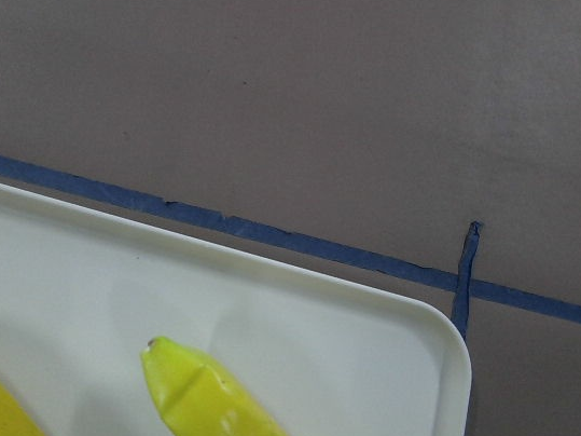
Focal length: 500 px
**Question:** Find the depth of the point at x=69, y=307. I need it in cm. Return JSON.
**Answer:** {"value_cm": 23.6}

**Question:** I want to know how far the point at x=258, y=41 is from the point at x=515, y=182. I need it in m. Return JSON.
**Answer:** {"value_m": 0.169}

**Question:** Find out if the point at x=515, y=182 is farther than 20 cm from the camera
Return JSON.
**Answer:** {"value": true}

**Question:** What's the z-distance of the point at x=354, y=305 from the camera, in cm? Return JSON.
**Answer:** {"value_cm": 25.6}

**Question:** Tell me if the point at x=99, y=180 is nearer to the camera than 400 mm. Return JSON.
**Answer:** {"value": true}

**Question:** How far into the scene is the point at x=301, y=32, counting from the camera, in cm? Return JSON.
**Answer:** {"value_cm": 29.3}

